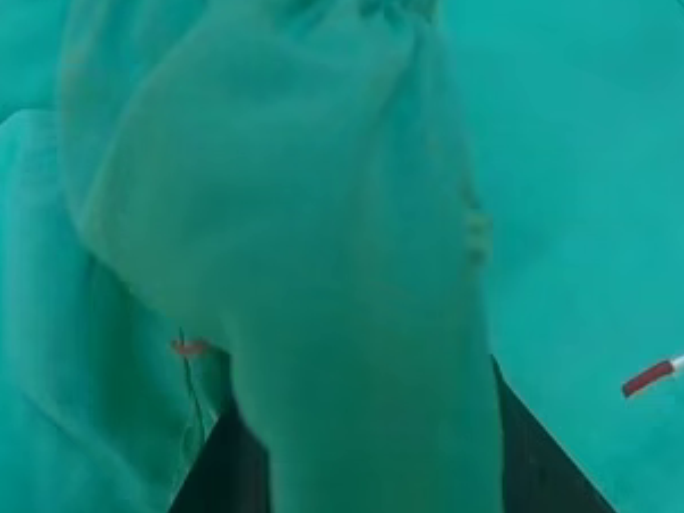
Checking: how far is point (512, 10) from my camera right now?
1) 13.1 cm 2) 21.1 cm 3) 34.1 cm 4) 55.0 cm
2
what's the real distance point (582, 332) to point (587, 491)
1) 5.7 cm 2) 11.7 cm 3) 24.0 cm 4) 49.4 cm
2
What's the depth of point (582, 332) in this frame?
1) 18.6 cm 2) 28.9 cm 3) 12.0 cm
1
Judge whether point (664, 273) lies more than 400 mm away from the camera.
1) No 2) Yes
1
